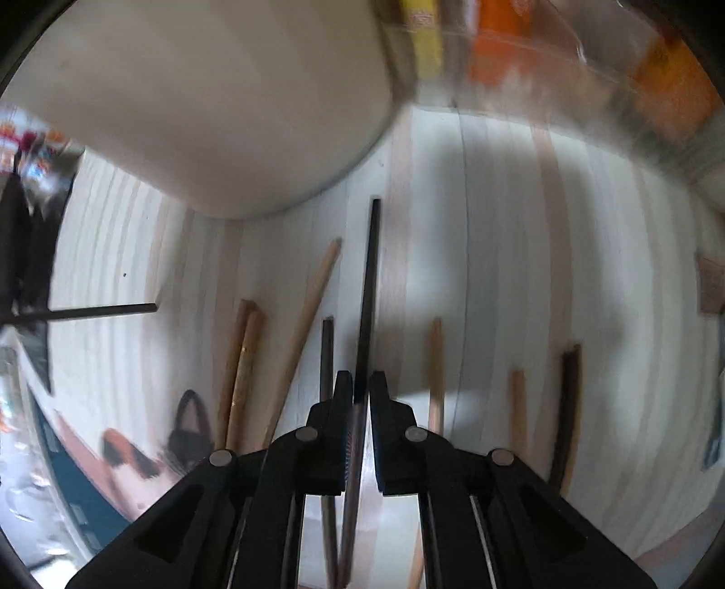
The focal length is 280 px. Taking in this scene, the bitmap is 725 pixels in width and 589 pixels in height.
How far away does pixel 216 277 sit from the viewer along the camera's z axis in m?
0.15

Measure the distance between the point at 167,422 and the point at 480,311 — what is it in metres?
0.22

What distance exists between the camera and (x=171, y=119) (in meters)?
0.06

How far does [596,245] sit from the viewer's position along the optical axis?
0.360ft

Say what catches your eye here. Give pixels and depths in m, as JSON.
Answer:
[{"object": "black chopstick", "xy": [369, 290], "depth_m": 0.133}]

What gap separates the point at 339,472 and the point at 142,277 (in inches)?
8.20

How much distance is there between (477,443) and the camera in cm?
12.0

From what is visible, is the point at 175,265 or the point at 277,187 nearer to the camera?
the point at 277,187

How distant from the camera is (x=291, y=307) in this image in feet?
0.46

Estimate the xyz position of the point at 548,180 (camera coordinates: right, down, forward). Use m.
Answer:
(0.102, -0.071, 0.116)

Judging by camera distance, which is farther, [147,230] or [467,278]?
[147,230]

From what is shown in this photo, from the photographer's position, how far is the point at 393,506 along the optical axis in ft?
0.41

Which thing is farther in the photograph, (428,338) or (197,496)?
(428,338)

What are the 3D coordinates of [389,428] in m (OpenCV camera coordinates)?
(0.009, 0.038, 0.084)

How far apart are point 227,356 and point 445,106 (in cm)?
19.7

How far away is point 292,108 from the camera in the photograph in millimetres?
84

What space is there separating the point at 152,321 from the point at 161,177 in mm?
119

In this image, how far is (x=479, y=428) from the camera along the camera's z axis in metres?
0.12
